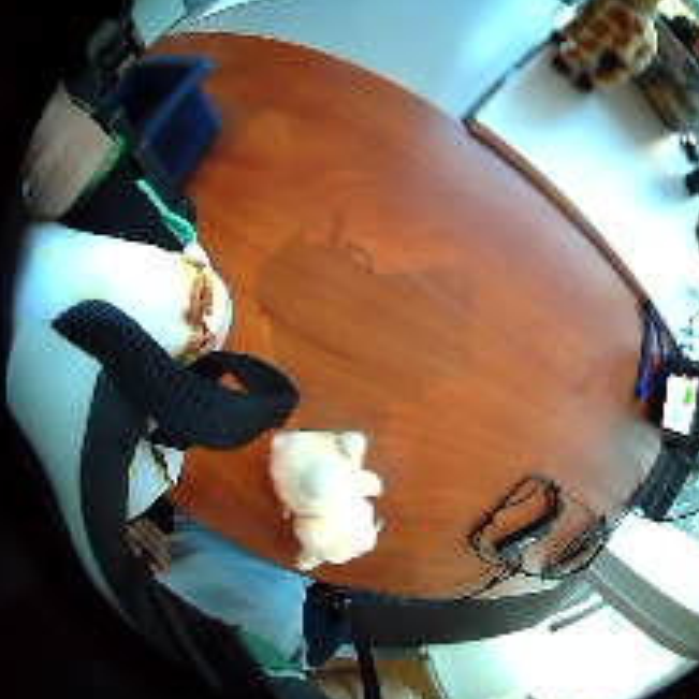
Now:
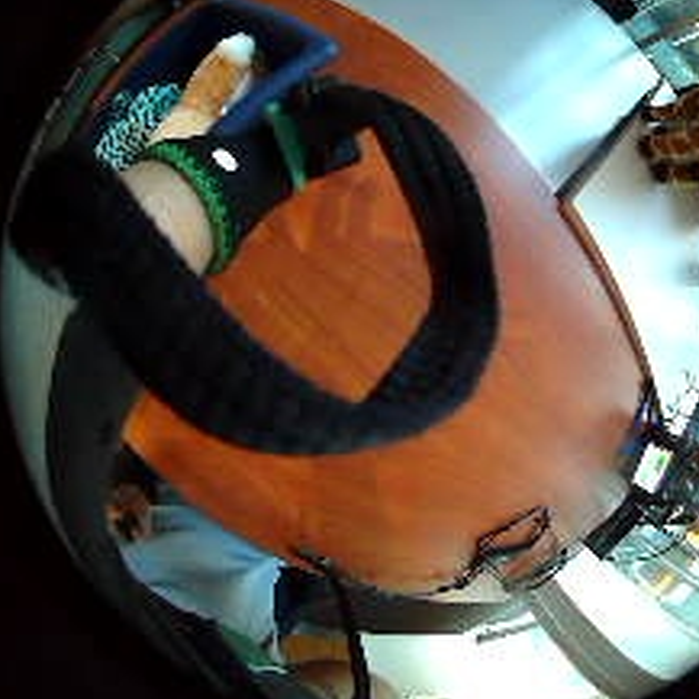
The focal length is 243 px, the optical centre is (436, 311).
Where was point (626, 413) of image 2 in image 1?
[632, 348]
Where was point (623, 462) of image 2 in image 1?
[645, 404]
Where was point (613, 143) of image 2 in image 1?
[523, 66]
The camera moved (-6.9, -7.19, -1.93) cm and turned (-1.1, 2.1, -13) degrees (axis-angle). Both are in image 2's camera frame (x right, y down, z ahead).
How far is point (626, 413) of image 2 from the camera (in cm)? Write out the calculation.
Match in image 1: (632, 348)
Lens distortion: too large to triangulate
Estimated depth ≈ 34.6 cm
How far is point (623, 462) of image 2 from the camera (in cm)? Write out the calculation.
Match in image 1: (645, 404)
Lens distortion: too large to triangulate
Estimated depth ≈ 38.4 cm
